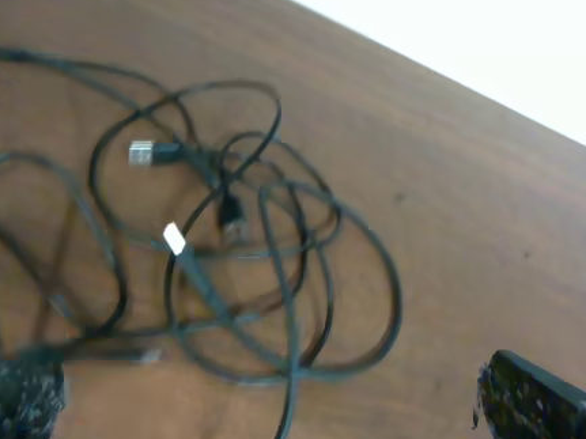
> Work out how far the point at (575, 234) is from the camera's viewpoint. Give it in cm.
40.8 centimetres
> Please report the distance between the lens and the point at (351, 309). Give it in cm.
26.0 centimetres
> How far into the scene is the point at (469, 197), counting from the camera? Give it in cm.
38.0 centimetres
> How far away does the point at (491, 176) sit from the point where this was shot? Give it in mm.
416 millimetres
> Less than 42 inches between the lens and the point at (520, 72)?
yep
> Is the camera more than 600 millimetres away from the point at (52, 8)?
nope
